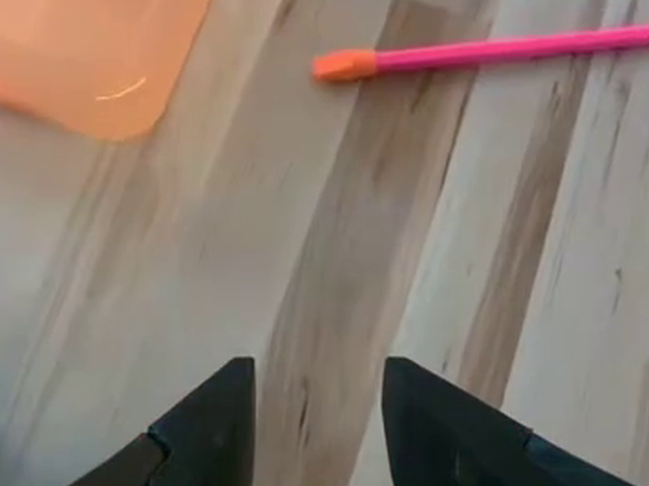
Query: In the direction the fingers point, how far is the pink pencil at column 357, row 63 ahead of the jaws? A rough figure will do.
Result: Around 16 cm
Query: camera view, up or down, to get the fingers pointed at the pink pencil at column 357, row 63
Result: Up
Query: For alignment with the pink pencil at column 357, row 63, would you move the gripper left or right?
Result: Right
